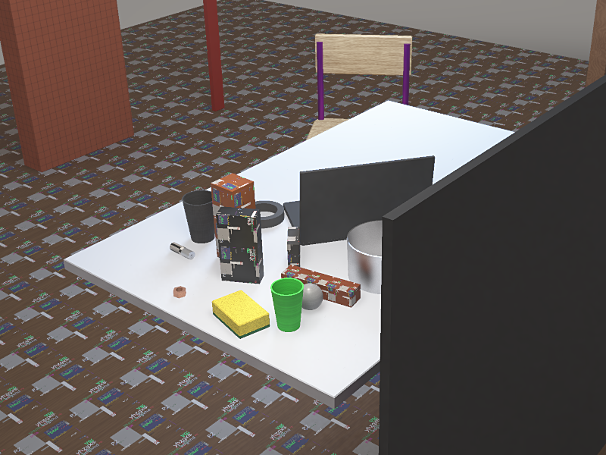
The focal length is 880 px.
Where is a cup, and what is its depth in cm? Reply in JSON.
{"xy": [199, 215], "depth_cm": 208.7}
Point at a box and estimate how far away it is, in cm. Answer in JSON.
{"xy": [327, 285], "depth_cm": 187.9}
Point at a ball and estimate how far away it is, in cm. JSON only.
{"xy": [311, 296], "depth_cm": 183.0}
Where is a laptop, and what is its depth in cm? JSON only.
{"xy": [354, 196], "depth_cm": 205.6}
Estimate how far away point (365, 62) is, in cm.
383.1
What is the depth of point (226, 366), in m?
3.149
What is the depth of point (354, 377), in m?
1.661
